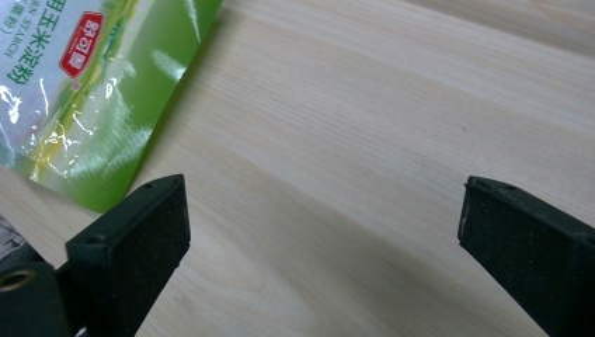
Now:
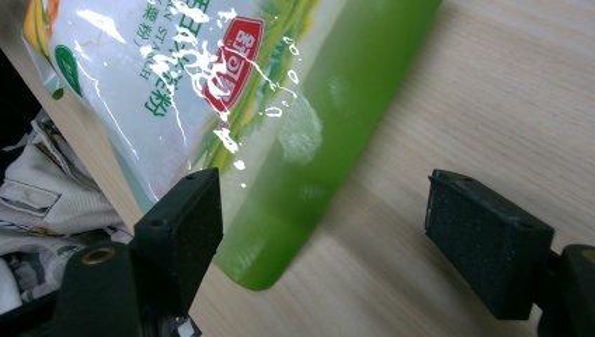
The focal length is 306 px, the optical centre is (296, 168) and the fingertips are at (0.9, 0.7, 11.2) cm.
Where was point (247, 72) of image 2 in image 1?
[94, 47]
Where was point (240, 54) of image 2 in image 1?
[89, 35]
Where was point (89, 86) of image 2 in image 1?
out of view
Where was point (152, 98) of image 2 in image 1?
[15, 71]
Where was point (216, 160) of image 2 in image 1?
[69, 112]
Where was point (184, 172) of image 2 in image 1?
[42, 125]
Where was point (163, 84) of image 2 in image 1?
[26, 60]
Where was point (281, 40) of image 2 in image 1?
[116, 24]
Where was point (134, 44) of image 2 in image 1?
[1, 31]
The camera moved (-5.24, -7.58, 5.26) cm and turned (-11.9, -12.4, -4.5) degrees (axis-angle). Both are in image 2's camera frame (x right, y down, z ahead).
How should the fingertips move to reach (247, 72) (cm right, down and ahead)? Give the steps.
Same point in image 1: (94, 47)
Lens distortion: small
Without the rotation = (94, 47) rotated by (11.9, 12.4, 4.5) degrees = (174, -29)
Disparity in y = -29 − 72 = -101 px
Pixels from centre = -29 − 168 = -197 px
Depth = (focal length × move down − pixels from centre × move ahead) ÷ disparity = (306 × (-7.58) − (-197) × 5.26) ÷ (-101) = (-2319.48 − (-1036.22)) ÷ (-101) = -1283.26 ÷ (-101) = 12.7 cm
Right of the camera = (x − centre x) × depth ÷ focal length = (247 − 296) × 12.7 ÷ 306 = -2.0 cm
Down from the camera = (y − centre y) × depth ÷ focal length = (72 − 168) × 12.7 ÷ 306 = -4.0 cm
Offset = (right, down, depth) − fingertips = (-2.0, -4.0, 12.7) − (0.9, 0.7, 11.2) = (-2.9, -4.7, 1.5) cm
Between the fingers? no
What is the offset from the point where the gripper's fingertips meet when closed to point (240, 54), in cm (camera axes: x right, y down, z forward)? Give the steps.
Same point in image 1: (89, 35)
Lens distortion: small
Without the rotation = (89, 35) rotated by (11.9, 12.4, 4.5) degrees = (170, -42)
Disparity in y = -42 − 54 = -96 px
Pixels from centre = -42 − 168 = -210 px
Depth = (focal length × move down − pixels from centre × move ahead) ÷ disparity = (306 × (-7.58) − (-210) × 5.26) ÷ (-96) = (-2319.48 − (-1104.6)) ÷ (-96) = -1214.88 ÷ (-96) = 12.7 cm
Right of the camera = (x − centre x) × depth ÷ focal length = (240 − 296) × 12.7 ÷ 306 = -2.3 cm
Down from the camera = (y − centre y) × depth ÷ focal length = (54 − 168) × 12.7 ÷ 306 = -4.7 cm
Offset = (right, down, depth) − fingertips = (-2.3, -4.7, 12.7) − (0.9, 0.7, 11.2) = (-3.2, -5.4, 1.5) cm
Between the fingers? no
